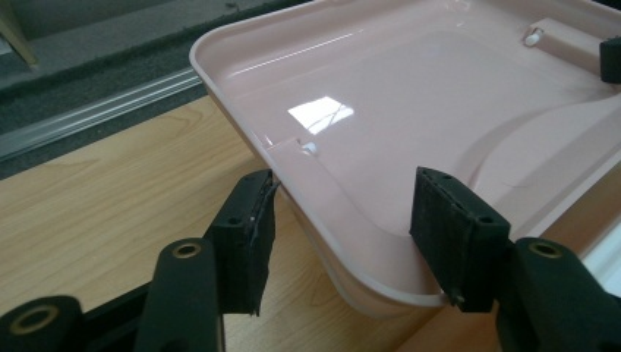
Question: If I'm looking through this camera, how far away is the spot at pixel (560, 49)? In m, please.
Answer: Approximately 0.188m.

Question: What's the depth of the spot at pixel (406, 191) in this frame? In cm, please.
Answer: Approximately 12.2cm.

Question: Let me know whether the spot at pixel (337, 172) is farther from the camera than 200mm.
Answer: No.

